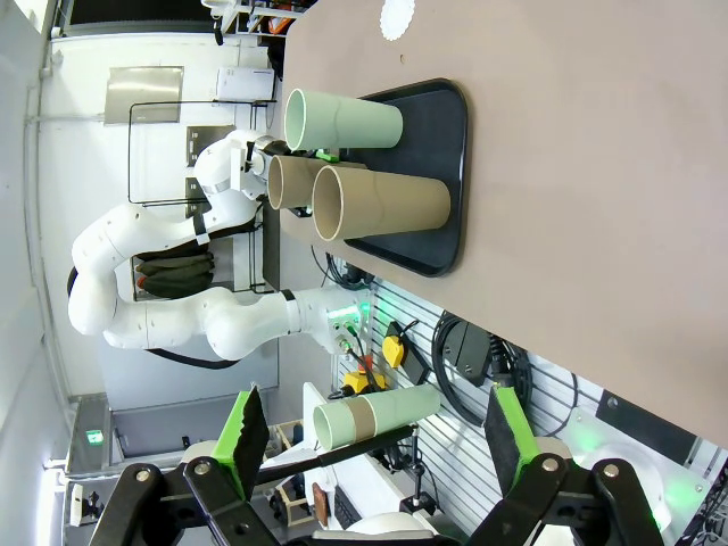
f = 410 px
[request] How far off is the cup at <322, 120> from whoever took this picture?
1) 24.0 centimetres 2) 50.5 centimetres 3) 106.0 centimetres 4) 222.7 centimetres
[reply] 2
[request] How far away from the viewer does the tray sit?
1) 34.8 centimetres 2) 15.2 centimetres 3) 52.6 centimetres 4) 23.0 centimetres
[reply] 3
